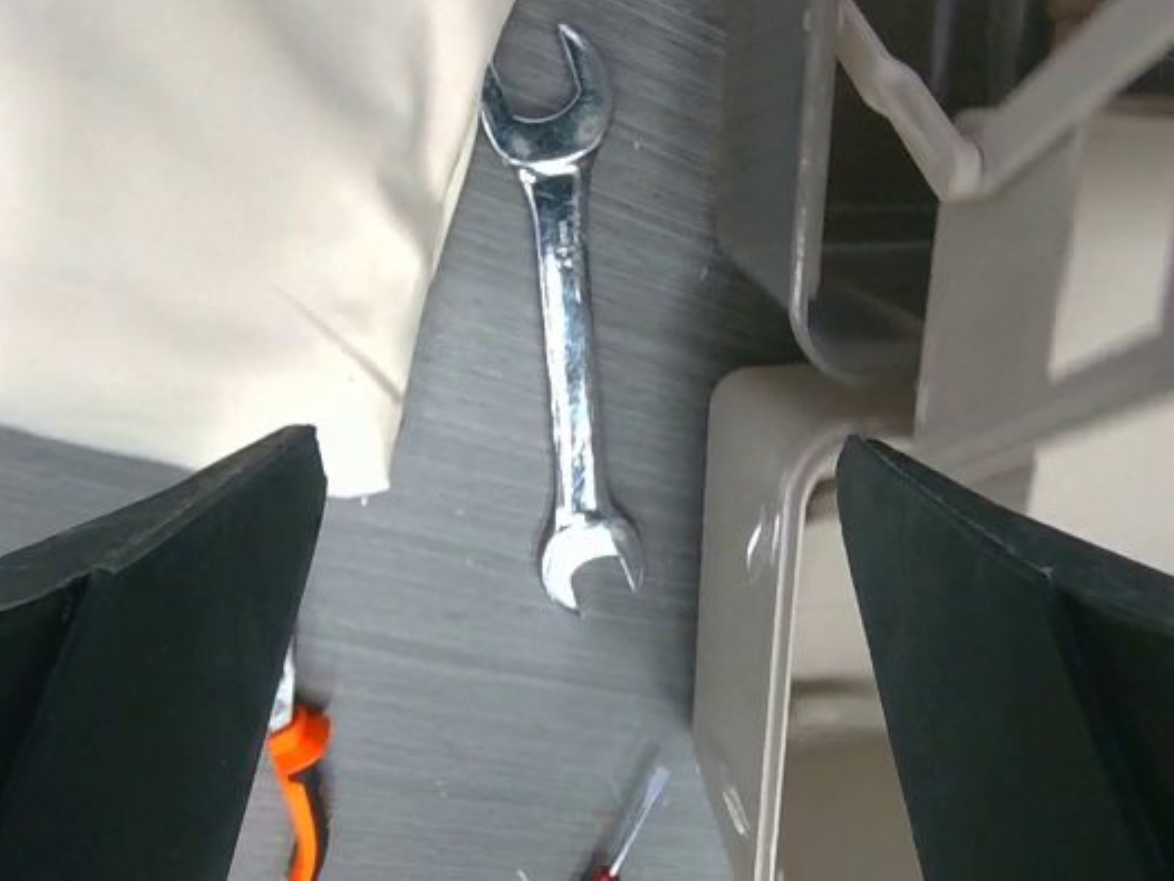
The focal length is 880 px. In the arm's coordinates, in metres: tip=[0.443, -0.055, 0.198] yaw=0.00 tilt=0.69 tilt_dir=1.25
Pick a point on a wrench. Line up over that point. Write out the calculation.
Wrench: pixel (550, 150)
Spot straight below the gripper: (460, 284)
Offset right in the image ~ 0.030 m
Offset up in the image ~ 0.048 m
Image right, in the arm's axes = (cos(yaw), sin(yaw)) = (cos(0.00), sin(0.00)) = (1.000, 0.000)
Image up, in the arm's axes = (-sin(yaw), cos(yaw)) = (0.000, 1.000)
Move = offset right * image right + offset up * image up = 0.030 * (1.000, 0.000) + 0.048 * (0.000, 1.000) = (0.030, 0.048) m
New position = tip + move = (0.443, -0.055) + (0.030, 0.048) = (0.473, -0.007) m
Distance to move = sqrt(0.030**2 + 0.048**2) = 0.057 m
Lined up to begin with (within 0.02 m)? 0.057 >= 0.02, so no
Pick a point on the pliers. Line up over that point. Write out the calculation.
Pliers: pixel (302, 730)
Spot straight below the gripper: (460, 284)
Offset right in the image ~ -0.065 m
Offset up in the image ~ -0.170 m
Image right, in the arm's axes = (cos(yaw), sin(yaw)) = (cos(0.00), sin(0.00)) = (1.000, 0.000)
Image up, in the arm's axes = (-sin(yaw), cos(yaw)) = (0.000, 1.000)
Move = offset right * image right + offset up * image up = -0.065 * (1.000, 0.000) + (-0.170) * (0.000, 1.000) = (-0.065, -0.170) m
New position = tip + move = (0.443, -0.055) + (-0.065, -0.170) = (0.378, -0.225) m
Distance to move = sqrt((-0.065)**2 + (-0.170)**2) = 0.182 m
Lined up to begin with (within 0.02 m)? 0.182 >= 0.02, so no
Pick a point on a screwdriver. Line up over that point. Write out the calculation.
Screwdriver: pixel (639, 819)
Spot straight below the gripper: (460, 284)
Offset right in the image ~ 0.079 m
Offset up in the image ~ -0.255 m
Image right, in the arm's axes = (cos(yaw), sin(yaw)) = (cos(0.00), sin(0.00)) = (1.000, 0.000)
Image up, in the arm's axes = (-sin(yaw), cos(yaw)) = (0.000, 1.000)
Move = offset right * image right + offset up * image up = 0.079 * (1.000, 0.000) + (-0.255) * (0.000, 1.000) = (0.079, -0.255) m
New position = tip + move = (0.443, -0.055) + (0.079, -0.255) = (0.522, -0.310) m
Distance to move = sqrt(0.079**2 + (-0.255)**2) = 0.267 m
Lined up to begin with (within 0.02 m)? 0.267 >= 0.02, so no
